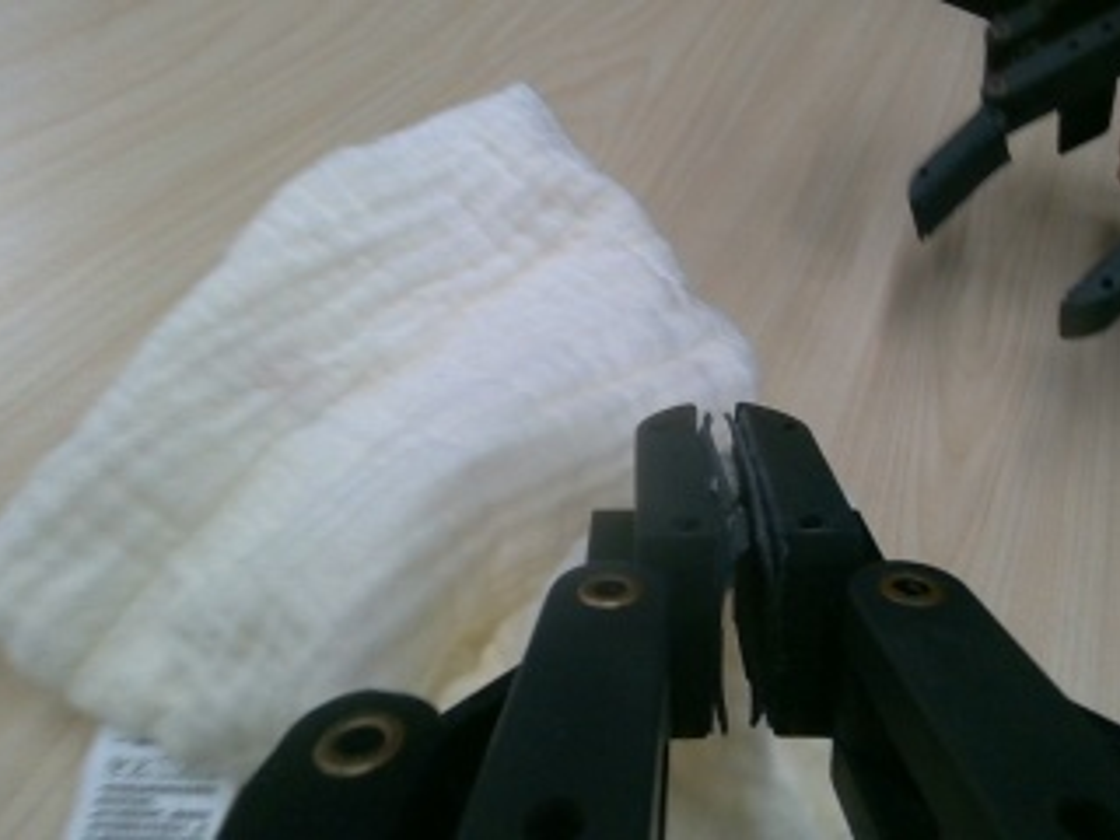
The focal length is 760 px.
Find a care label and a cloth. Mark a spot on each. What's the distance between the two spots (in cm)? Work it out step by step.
Care label: at (145, 799), depth ≈ 14.0 cm
Cloth: at (292, 533), depth ≈ 15.5 cm
Gap across the image ≈ 5.2 cm
Depth gap = 15.5 − 14.0 = 1.5 cm
Straight-line distance = √(gap across the image² + depth gap²) = √(5.2² + 1.5²) = 5.4 cm
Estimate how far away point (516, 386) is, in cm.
16.9
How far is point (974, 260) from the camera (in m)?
0.294
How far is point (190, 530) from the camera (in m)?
0.162
